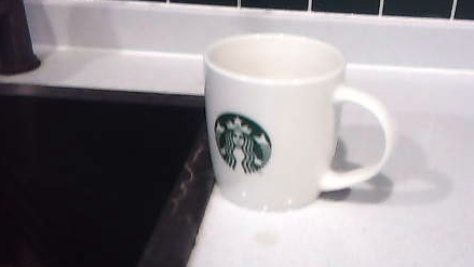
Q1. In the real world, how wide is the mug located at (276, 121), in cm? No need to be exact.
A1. About 11 cm, judging by the image.

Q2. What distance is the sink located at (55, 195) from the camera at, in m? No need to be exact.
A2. Depth: 0.47 m.

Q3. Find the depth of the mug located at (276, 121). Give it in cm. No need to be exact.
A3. 27 cm or so.

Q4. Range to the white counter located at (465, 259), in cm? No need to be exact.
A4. About 28 cm.

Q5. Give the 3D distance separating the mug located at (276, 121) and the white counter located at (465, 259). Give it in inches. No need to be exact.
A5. roughly 5 in

